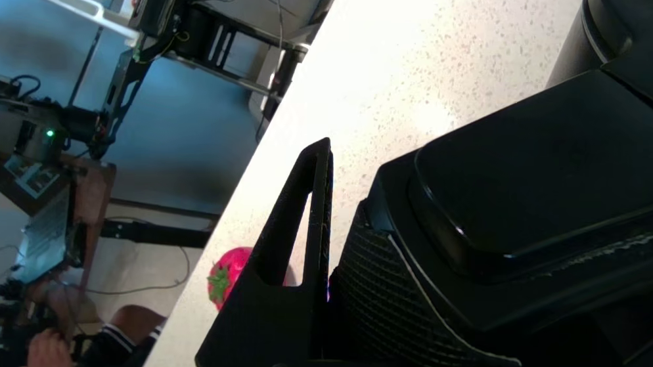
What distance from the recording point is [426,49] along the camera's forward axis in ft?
1.33

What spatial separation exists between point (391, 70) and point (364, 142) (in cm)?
7.8

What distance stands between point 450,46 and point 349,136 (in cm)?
13.6

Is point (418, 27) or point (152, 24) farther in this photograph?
point (152, 24)

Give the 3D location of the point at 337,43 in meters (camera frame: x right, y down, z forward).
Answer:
(0.014, -0.163, 0.495)

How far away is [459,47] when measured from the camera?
38.1 cm

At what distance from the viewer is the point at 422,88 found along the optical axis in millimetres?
401

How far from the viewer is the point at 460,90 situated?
14.69 inches

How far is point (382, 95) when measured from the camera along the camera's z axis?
434 mm

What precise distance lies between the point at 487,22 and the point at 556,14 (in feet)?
0.19

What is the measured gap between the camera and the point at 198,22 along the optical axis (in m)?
1.20

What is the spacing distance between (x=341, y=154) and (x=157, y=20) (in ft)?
2.91

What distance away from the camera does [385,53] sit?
0.44 meters

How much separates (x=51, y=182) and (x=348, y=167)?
3.416 feet

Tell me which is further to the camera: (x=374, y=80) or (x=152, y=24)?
(x=152, y=24)

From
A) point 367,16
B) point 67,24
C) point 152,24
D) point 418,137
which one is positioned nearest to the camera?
point 418,137

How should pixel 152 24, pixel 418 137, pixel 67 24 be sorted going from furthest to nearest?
pixel 67 24, pixel 152 24, pixel 418 137

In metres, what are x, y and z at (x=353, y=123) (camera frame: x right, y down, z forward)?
(0.031, -0.064, 0.455)

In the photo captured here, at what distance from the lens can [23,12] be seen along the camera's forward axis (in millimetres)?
1313

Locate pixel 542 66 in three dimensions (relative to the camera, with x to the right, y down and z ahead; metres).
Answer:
(0.171, -0.092, 0.326)

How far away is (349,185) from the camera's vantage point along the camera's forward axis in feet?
1.45

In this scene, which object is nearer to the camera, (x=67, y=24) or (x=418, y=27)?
(x=418, y=27)

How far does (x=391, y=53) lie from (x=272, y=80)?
1149 mm
